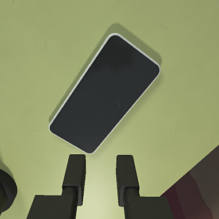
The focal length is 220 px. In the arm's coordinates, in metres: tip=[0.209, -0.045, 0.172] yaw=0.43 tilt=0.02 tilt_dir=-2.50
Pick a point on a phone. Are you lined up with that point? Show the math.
Phone: at (104, 93)
Where the gripper would land: (104, 93)
Gap right in the image ≈ 0.001 m
Gap up in the image ≈ 0.000 m
Image right, in the arm's axes = (cos(yaw), sin(yaw)) = (cos(0.43), sin(0.43)) = (0.909, 0.417)
Image up, in the arm's axes = (-sin(yaw), cos(yaw)) = (-0.417, 0.909)
Move = gap right × image right + gap up × image up = 0.001 × (0.909, 0.417) + 0.000 × (-0.417, 0.909) = (0.001, 0.000) m
Goal = tip + move = (0.209, -0.045) + (0.001, 0.000) = (0.210, -0.045) m
Distance to move = √(0.001² + 0.000²) = 0.001 m
Lined up (within 0.02 m)? 0.001 < 0.02, so yes
